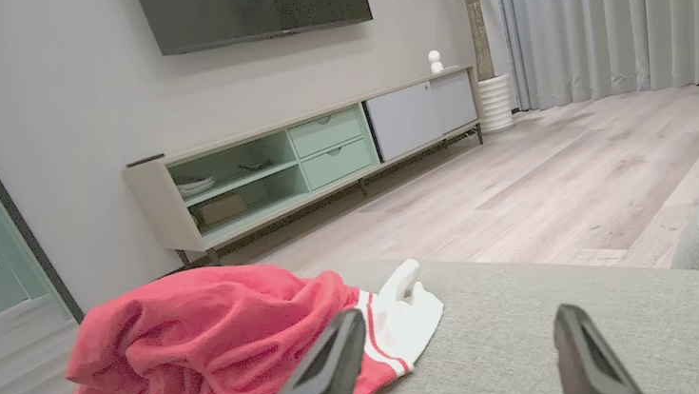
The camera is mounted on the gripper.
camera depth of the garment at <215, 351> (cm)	30
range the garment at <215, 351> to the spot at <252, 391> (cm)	3
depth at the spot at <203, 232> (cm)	212
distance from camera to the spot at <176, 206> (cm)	195
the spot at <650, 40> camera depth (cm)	304
